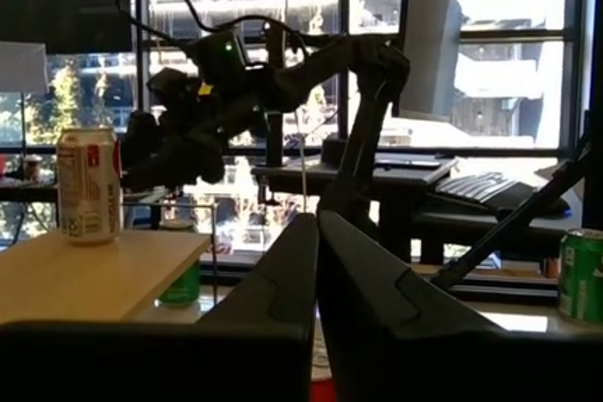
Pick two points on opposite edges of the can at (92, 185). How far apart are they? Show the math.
Physical size ≈ 6.3 cm
Edge pixels: (58, 187), (120, 184)
Apparent size = √((120 − 58)² + (187 − 184)²) = 62 px
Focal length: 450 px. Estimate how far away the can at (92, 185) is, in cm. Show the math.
Distance from the camera = focal length × physical size / apparent size = 450 × 6.3 / 62 = 45.7 cm
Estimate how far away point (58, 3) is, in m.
3.338
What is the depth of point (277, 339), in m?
0.035
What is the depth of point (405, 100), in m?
1.031
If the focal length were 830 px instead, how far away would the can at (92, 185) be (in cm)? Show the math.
Distance from the camera = focal length × physical size / apparent size = 830 × 6.3 / 62 = 84.3 cm
